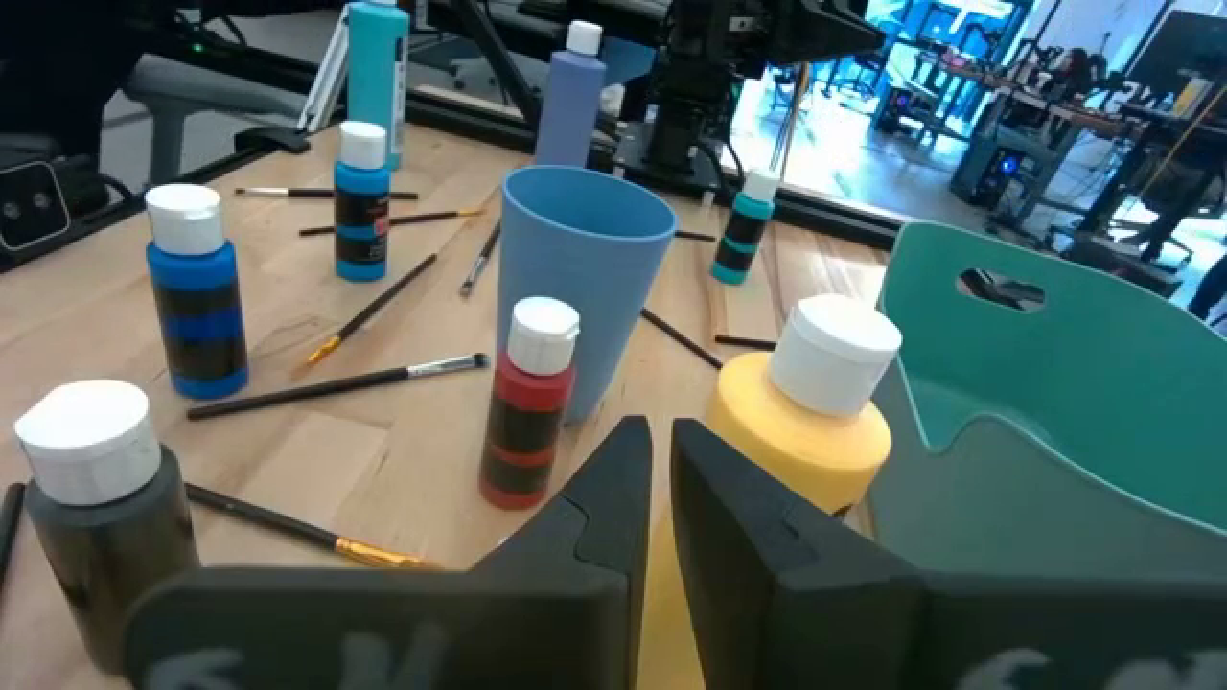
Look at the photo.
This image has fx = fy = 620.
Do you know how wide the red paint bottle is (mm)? Around 30 mm.
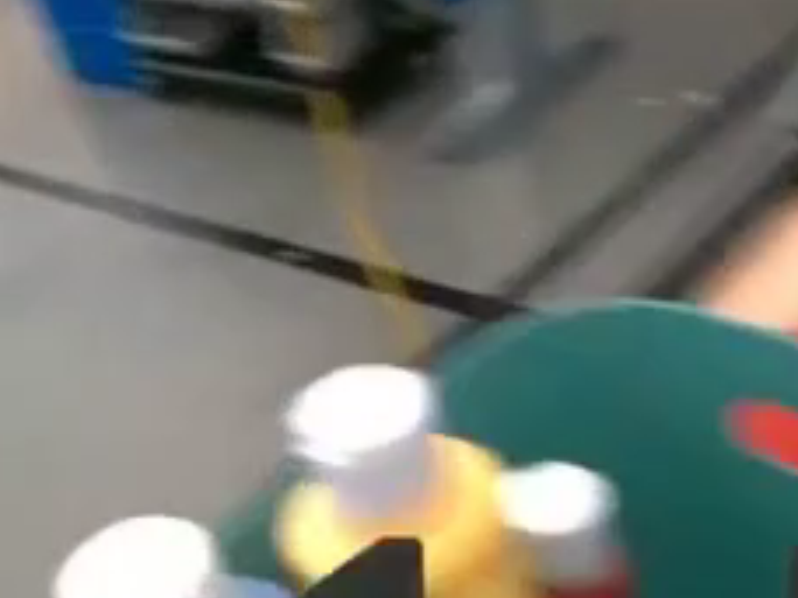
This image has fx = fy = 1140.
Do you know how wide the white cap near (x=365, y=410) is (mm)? Around 28 mm.
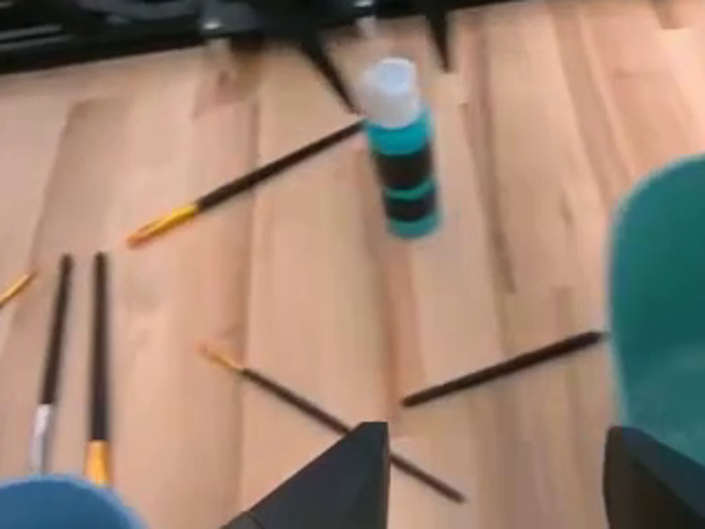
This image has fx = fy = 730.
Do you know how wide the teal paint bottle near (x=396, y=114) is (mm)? Around 28 mm.
